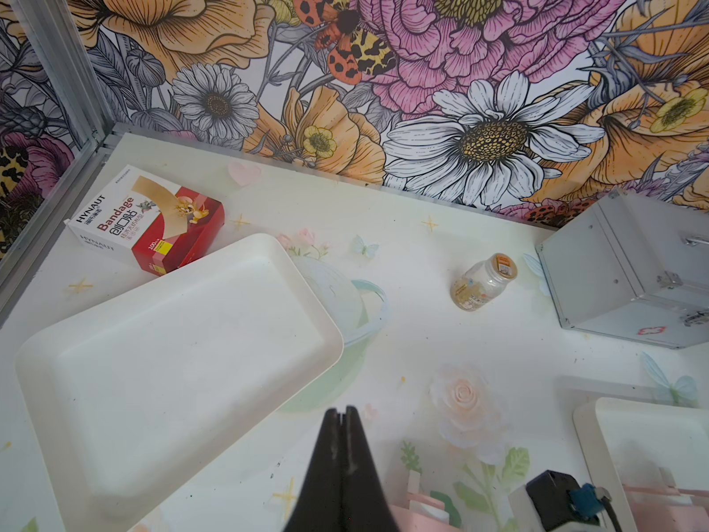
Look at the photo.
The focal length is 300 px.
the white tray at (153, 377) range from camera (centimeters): 31.8
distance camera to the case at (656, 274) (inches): 15.2
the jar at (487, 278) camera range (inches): 16.3
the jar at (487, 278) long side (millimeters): 103
